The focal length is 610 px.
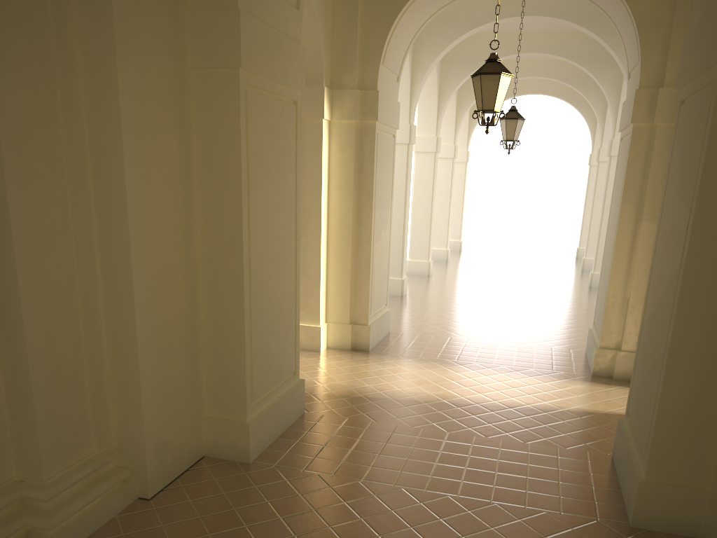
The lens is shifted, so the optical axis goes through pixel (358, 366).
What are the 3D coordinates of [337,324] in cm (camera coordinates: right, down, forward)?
(-34, -70, 1014)

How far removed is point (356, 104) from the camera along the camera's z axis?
9.12 m

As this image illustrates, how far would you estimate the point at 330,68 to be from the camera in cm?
910

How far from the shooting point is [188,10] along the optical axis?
5070mm

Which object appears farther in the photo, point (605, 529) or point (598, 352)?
point (598, 352)

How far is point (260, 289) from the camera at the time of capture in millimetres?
5952

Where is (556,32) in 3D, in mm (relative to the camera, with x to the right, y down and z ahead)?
(5191, -8769, 16092)

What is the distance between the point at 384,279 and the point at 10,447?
732cm

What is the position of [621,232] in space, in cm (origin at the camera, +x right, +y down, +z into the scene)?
(373, -190, 871)

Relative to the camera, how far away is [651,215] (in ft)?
27.7

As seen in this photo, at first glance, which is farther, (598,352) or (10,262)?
(598,352)

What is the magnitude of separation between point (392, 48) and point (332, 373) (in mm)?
5002

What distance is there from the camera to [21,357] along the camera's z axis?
4.30 metres

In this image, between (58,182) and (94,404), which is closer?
(58,182)

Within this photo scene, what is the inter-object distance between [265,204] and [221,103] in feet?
3.22

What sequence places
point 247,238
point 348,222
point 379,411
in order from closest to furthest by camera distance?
point 247,238, point 379,411, point 348,222

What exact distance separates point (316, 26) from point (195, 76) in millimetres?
4041

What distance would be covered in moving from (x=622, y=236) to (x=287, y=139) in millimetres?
5164

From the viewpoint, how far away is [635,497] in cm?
510

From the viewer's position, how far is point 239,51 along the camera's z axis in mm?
5012

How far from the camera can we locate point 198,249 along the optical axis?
5634mm

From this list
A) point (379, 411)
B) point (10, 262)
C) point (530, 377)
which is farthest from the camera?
point (530, 377)

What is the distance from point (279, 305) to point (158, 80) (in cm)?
240
